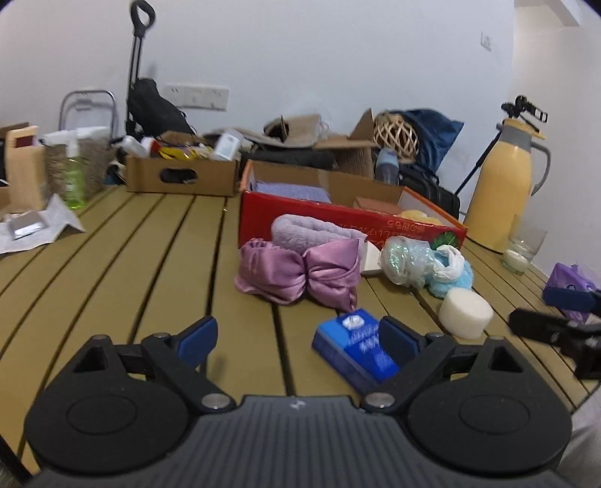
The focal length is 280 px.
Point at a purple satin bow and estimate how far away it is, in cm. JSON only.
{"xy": [272, 271], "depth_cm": 23.5}
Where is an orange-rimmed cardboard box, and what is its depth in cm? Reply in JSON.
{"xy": [261, 209], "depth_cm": 31.1}
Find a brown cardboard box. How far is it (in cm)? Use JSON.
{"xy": [216, 176], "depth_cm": 48.0}
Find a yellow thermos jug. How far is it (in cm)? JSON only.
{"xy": [503, 189], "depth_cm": 48.2}
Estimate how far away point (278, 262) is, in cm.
23.7
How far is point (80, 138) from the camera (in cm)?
32.8
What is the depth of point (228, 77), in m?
0.886
